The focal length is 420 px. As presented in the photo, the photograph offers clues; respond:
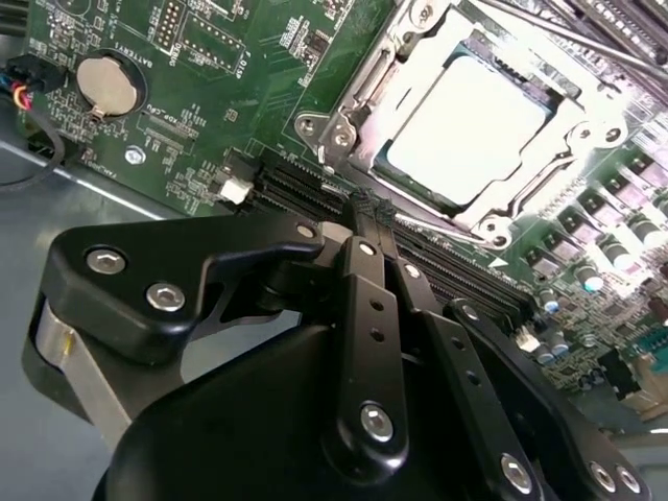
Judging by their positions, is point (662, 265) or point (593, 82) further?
point (662, 265)

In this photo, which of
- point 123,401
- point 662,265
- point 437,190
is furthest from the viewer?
point 662,265

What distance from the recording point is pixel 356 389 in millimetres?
66

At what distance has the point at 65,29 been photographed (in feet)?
0.446

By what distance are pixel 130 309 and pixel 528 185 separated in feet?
0.470

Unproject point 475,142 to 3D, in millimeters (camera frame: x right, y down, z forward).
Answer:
(50, -37, 143)

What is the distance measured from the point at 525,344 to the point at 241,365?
0.158 m

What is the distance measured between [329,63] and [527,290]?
135 mm

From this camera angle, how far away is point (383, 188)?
0.161 m

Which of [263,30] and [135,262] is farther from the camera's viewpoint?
[263,30]

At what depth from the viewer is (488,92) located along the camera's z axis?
132 millimetres

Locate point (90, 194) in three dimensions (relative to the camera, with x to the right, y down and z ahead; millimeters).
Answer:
(-95, -21, 161)

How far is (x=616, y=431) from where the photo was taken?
0.205 meters

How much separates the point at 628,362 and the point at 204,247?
8.89 inches

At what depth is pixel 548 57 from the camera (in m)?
0.130

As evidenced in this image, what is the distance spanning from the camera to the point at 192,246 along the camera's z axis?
86 mm

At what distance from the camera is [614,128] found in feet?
0.479

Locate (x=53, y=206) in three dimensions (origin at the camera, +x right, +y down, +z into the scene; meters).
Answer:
(-0.102, -0.016, 0.150)

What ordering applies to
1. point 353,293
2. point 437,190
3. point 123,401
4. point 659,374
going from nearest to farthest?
point 123,401 → point 353,293 → point 437,190 → point 659,374

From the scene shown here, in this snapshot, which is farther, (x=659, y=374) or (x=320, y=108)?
(x=659, y=374)

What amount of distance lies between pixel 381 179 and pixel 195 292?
0.098 m

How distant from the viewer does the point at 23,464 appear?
0.962 feet
